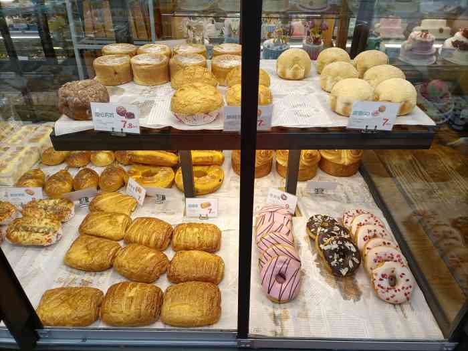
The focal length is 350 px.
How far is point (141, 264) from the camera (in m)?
0.739
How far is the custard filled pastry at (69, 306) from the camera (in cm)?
71.6
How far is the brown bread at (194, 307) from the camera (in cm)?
71.0
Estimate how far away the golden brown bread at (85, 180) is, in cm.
108.4
